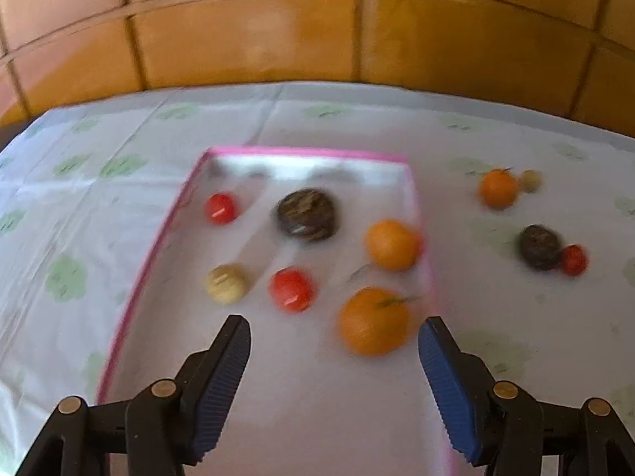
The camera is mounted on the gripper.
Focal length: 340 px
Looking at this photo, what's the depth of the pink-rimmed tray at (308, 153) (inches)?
11.9 in, roughly.
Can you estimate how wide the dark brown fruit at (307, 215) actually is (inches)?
I'd estimate 1.9 in.
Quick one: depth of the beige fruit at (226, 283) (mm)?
Maybe 206 mm.
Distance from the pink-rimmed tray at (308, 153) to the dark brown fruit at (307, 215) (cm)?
Just about 7.9 cm.
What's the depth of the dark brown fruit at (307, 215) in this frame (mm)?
248 mm or so.
